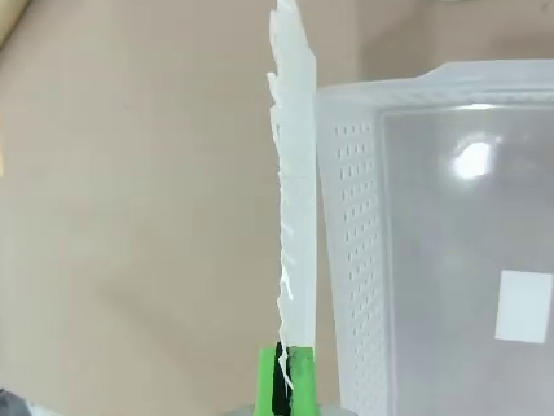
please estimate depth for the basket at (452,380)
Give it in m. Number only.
0.311
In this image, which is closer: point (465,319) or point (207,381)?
point (465,319)
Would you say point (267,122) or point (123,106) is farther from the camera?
point (123,106)
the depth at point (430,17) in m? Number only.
0.276
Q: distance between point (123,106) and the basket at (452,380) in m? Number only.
0.358
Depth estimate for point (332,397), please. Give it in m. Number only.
0.364
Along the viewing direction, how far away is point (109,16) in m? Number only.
0.400
